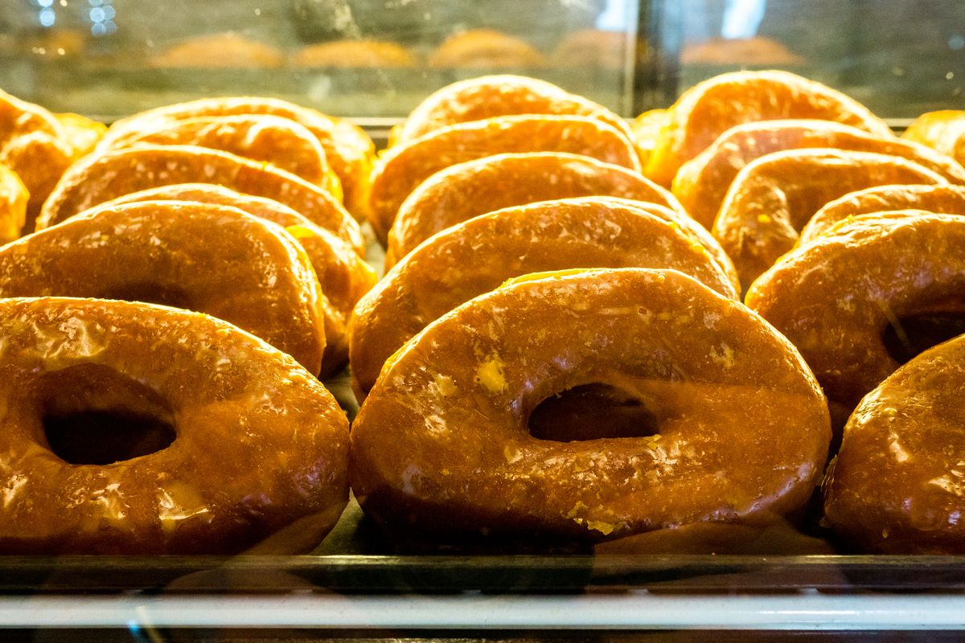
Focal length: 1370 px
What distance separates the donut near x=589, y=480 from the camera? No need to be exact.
Roughly 30 cm from the viewpoint.
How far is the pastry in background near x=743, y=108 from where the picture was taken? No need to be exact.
Somewhere near 49 cm.
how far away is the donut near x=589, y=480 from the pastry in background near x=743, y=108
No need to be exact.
That's roughly 23 cm.
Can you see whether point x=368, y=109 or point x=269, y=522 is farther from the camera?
Point x=368, y=109 is deeper.
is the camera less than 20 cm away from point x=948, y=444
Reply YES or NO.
NO
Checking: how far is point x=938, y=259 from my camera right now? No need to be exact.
35 cm or so.
